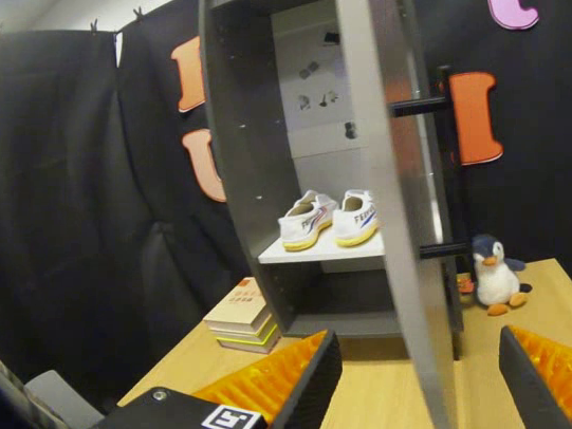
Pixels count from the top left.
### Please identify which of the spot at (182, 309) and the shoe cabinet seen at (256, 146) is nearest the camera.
It's the shoe cabinet seen at (256, 146).

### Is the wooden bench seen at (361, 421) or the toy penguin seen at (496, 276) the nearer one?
The wooden bench is nearer the lens.

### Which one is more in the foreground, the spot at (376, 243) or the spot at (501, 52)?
That's the spot at (376, 243).

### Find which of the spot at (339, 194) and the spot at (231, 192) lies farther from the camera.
The spot at (339, 194) is further away.

